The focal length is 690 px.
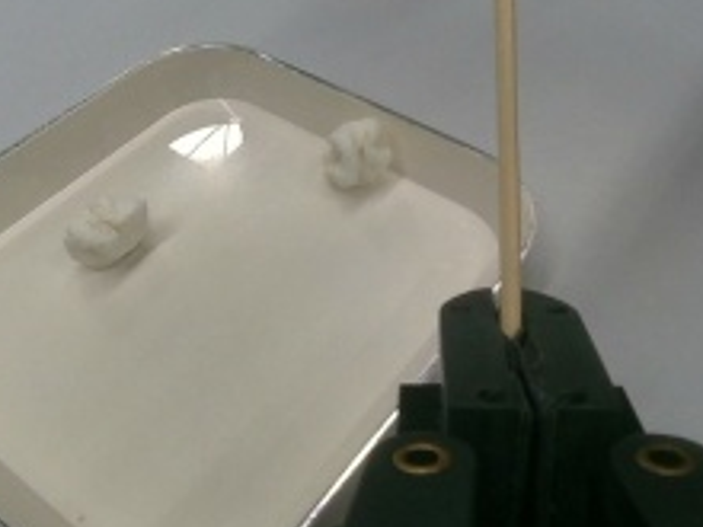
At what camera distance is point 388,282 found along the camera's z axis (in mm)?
196

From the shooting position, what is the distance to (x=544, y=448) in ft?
0.25

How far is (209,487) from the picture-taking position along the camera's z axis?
0.16 m

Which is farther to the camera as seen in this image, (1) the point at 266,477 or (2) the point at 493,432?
(1) the point at 266,477

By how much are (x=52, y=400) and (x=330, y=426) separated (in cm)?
7.2

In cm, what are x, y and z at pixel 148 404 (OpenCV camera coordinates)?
(-5.1, 3.6, 17.9)

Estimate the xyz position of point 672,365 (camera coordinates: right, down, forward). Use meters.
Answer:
(0.084, 0.026, 0.171)

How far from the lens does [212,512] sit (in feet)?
0.52

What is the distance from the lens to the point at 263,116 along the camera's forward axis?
0.25 meters

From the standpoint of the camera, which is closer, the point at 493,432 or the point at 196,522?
the point at 493,432

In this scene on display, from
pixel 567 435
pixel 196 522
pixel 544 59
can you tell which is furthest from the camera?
pixel 544 59

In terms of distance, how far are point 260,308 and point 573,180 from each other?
10.6 centimetres

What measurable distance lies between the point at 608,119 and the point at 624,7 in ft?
0.23

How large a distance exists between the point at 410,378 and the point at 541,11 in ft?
0.58

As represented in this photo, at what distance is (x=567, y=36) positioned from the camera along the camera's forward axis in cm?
26.6

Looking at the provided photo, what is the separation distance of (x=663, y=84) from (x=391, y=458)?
0.22m

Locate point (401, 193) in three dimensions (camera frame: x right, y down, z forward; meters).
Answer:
(0.016, -0.022, 0.218)

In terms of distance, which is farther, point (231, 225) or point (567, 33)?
point (567, 33)

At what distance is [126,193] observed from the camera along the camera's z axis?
22.9cm

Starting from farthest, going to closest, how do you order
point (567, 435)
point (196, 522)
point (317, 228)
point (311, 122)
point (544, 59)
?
point (544, 59) → point (311, 122) → point (317, 228) → point (196, 522) → point (567, 435)

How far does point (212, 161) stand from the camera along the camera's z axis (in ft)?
0.77

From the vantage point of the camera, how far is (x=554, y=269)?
0.20 meters

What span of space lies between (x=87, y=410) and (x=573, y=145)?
16.7 centimetres
